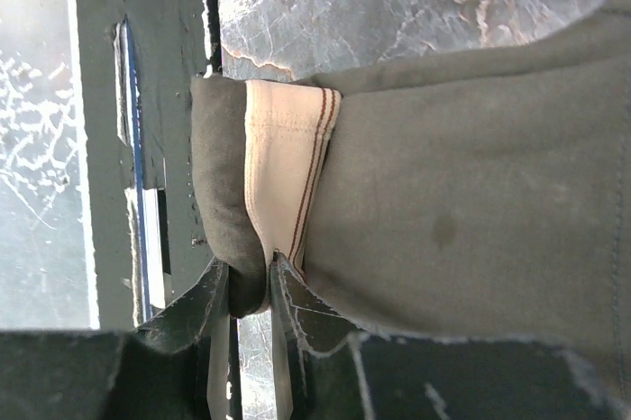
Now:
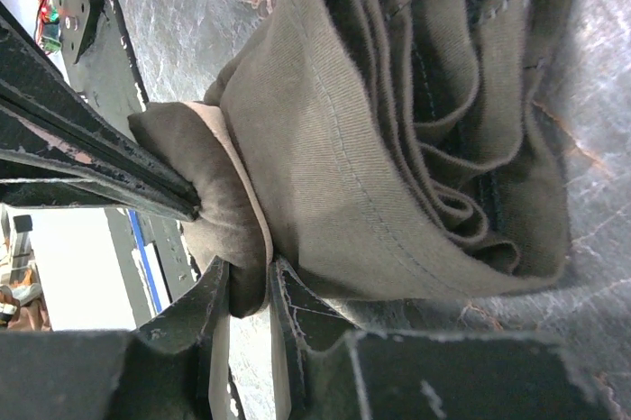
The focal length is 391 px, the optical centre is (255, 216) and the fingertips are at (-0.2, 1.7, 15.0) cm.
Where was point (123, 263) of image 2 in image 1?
[100, 197]
